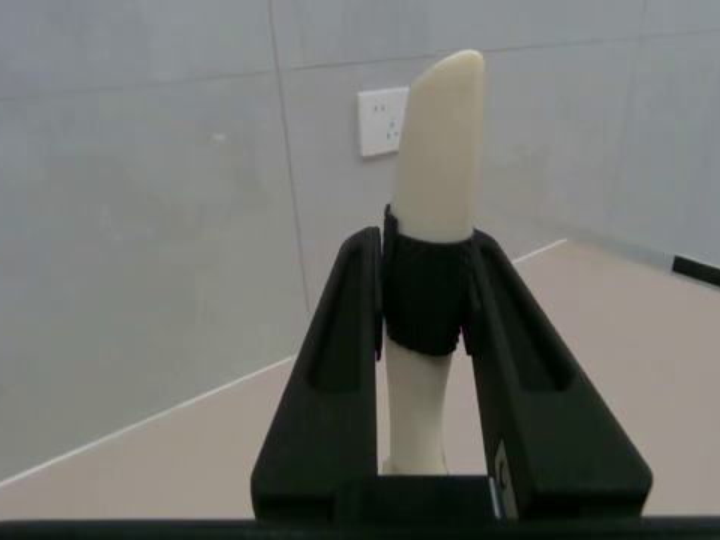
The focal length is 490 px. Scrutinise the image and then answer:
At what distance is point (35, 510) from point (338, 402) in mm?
610

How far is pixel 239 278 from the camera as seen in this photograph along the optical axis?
651mm

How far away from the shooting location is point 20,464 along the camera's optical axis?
0.561 meters

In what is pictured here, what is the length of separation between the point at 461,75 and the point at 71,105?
48.0 cm

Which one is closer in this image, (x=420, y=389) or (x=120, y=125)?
(x=420, y=389)

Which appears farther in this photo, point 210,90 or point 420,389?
point 210,90

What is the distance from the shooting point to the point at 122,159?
20.11 inches

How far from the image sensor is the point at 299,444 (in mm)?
72

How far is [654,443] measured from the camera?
56.3 cm

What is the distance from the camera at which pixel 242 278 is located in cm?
65.2

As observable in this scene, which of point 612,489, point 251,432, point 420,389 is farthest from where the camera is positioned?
point 251,432

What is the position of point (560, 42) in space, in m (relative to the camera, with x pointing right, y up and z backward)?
(0.322, 0.366, -0.774)

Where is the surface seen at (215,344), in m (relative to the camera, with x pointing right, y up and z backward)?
(-0.193, -0.100, -0.661)

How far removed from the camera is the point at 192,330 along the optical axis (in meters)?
0.635

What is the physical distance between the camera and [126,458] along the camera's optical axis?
0.586 meters

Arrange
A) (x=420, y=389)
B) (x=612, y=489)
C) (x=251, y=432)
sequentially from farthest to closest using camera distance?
(x=251, y=432)
(x=420, y=389)
(x=612, y=489)

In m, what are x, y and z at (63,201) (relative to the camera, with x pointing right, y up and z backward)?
(-0.295, 0.068, -0.501)

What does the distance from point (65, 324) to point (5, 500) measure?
199 mm

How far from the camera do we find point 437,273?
0.350 ft

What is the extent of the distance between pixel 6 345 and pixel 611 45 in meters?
0.991

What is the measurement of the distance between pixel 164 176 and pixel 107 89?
0.100m

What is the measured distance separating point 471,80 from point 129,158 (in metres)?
0.494
